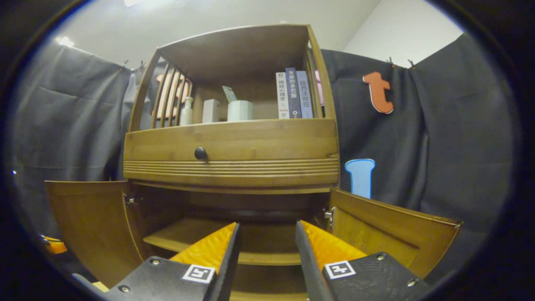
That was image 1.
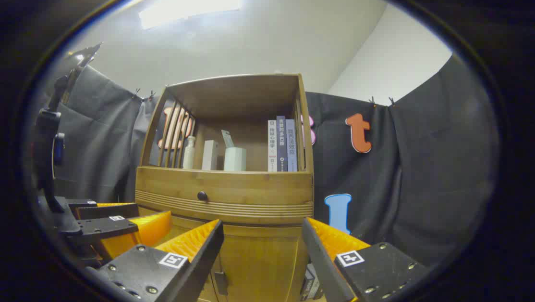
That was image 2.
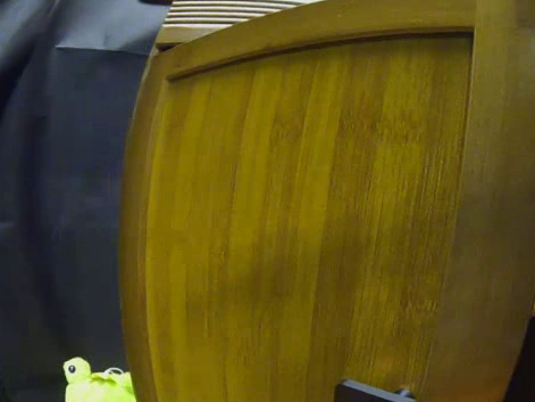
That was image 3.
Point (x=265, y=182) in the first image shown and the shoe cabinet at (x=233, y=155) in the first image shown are 6.4 cm apart.
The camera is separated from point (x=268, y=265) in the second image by 29.5 cm.
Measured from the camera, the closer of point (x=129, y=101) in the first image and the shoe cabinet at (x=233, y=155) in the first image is the shoe cabinet at (x=233, y=155) in the first image.
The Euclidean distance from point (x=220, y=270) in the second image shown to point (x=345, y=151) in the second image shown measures 87.7 cm.
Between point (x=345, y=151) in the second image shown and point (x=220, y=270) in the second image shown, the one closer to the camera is point (x=220, y=270) in the second image shown.
